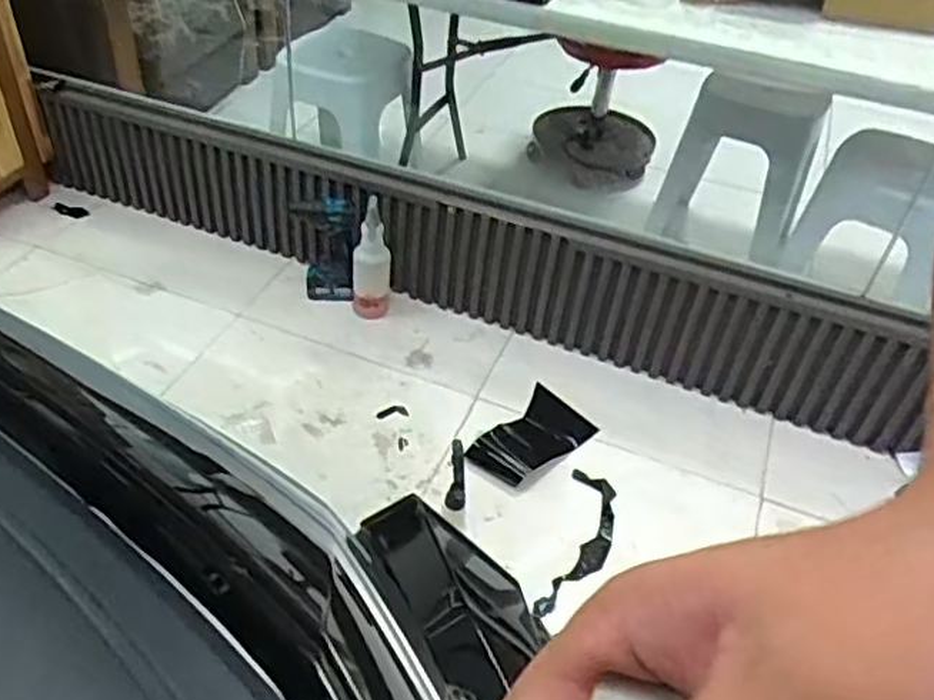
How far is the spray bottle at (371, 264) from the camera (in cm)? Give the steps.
Edge pixels: (372, 194), (371, 319)
Physical span ~ 28.5 cm
Apparent span = sqrt((372 - 371)**2 + (319 - 194)**2) = 125 px
Focal length ~ 810 px
Depth = focal length * physical span / apparent span = 810 * 28.5 / 125 = 184.7 cm
